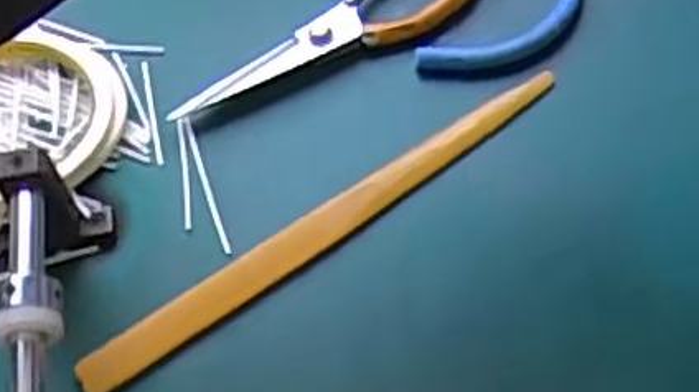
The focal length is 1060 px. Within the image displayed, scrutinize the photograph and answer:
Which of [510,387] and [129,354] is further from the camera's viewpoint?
[510,387]

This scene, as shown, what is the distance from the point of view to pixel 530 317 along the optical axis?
0.45 meters

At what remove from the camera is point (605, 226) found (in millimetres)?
452

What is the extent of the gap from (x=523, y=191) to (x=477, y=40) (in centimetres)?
7.4

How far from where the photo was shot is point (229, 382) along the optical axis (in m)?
0.41

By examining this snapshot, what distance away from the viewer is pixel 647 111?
45.2 centimetres

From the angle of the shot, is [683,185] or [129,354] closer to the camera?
[129,354]

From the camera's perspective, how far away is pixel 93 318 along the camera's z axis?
0.41 metres

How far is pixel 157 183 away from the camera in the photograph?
1.452ft

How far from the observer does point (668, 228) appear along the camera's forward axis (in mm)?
455

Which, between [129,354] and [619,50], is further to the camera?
[619,50]

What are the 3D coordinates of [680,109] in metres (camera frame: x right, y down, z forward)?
(0.141, -0.037, 0.451)

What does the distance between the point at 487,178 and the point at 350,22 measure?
0.321 ft

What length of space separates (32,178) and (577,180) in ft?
0.73

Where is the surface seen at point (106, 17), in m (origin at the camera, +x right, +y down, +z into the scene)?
(-0.108, -0.080, 0.467)

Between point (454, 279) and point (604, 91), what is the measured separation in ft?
0.34

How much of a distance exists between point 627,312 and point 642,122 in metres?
0.08

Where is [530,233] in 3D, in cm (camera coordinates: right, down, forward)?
(7.6, 1.5, 44.6)

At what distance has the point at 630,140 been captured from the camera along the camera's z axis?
1.482 feet

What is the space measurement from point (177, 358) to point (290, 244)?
6.2cm

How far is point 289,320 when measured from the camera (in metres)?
0.42
